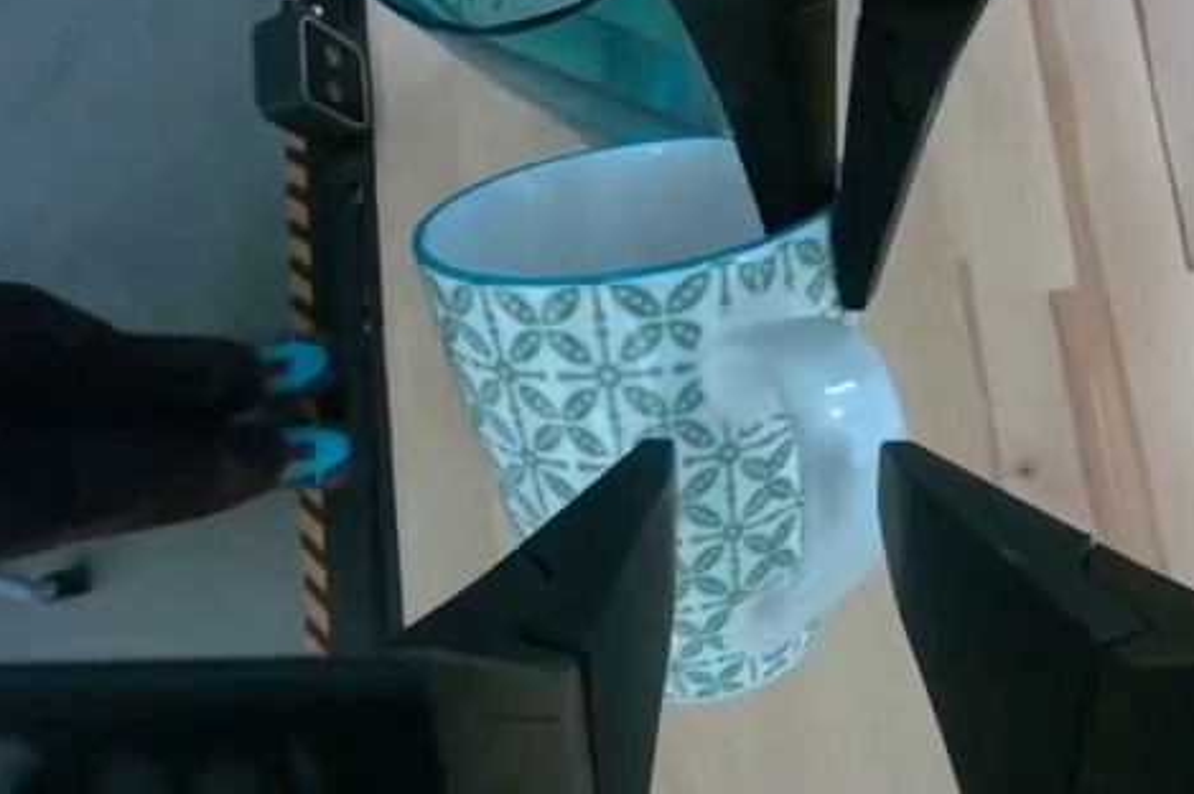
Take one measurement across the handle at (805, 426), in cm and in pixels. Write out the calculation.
Physical size: about 5.1 cm
Opposite edges: (796, 320), (822, 614)
Apparent size = sqrt((822 - 796)^2 + (614 - 320)^2) = 295 px
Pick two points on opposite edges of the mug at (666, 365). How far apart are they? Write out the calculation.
Physical size: about 13.0 cm
Opposite edges: (584, 154), (785, 671)
Apparent size = sqrt((785 - 584)^2 + (671 - 154)^2) = 555 px
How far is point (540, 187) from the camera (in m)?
0.201
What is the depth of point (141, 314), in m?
1.330
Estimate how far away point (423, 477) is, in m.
0.391
